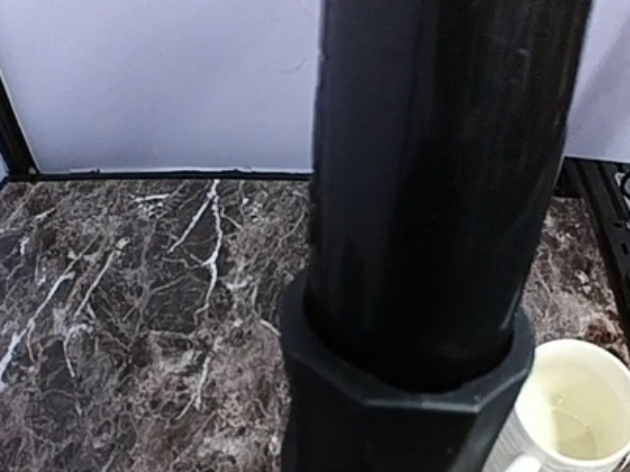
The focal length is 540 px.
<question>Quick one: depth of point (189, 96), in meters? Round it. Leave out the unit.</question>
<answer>0.61</answer>
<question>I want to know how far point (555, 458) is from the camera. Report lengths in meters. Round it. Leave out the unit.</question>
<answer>0.27</answer>
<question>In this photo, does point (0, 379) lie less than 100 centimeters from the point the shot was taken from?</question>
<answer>yep</answer>
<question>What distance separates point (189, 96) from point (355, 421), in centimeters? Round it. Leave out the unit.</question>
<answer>60</answer>
